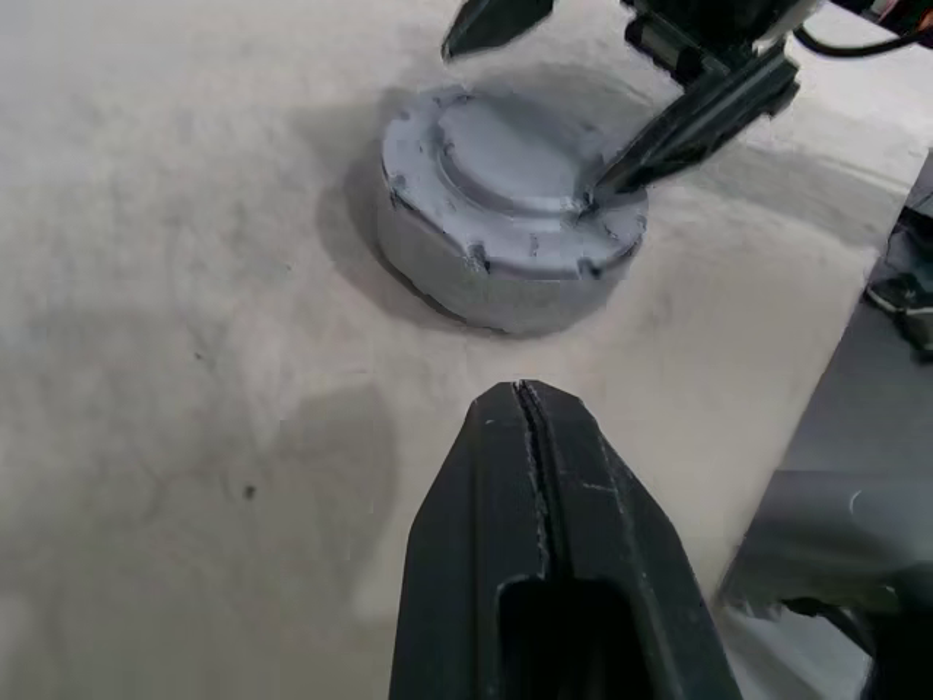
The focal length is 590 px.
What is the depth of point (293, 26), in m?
0.287
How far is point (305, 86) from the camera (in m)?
0.258
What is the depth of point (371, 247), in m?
0.206
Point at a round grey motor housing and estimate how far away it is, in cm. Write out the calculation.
Location: (487, 225)
Endpoints: (383, 159), (628, 268)
Apparent size = √((628 - 383)² + (268 - 159)²) = 268 px
Actual size ≈ 8.4 cm
Depth = focal length × actual size / apparent size = 590 × 8.4 / 268 = 18.5 cm
